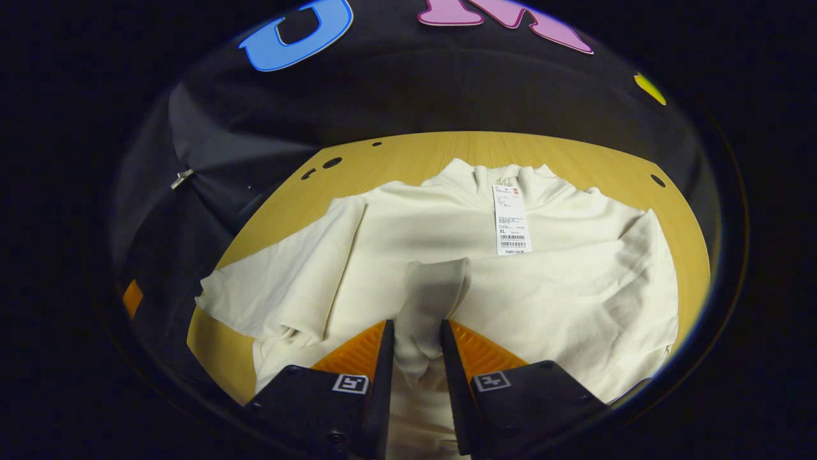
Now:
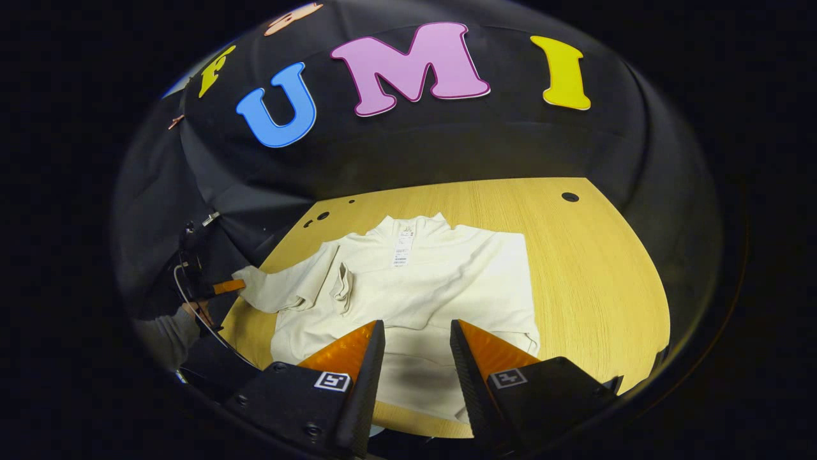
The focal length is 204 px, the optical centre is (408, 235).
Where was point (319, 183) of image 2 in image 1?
[332, 119]
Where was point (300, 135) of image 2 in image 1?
[321, 46]
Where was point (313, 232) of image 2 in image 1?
[318, 185]
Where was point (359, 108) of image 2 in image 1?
[424, 16]
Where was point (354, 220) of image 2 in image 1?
[386, 168]
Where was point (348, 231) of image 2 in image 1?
[380, 181]
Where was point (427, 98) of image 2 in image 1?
[524, 30]
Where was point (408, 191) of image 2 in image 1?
[469, 137]
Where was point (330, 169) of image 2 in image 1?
[354, 95]
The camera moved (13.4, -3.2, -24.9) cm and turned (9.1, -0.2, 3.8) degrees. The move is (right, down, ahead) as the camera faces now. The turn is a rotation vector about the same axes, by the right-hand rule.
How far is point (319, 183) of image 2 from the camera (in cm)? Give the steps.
Match in image 1: (332, 119)
Lens distortion: too large to triangulate
Depth ≈ 72.0 cm
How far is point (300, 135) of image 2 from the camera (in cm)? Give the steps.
Match in image 1: (321, 46)
Lens distortion: too large to triangulate
Depth ≈ 50.8 cm
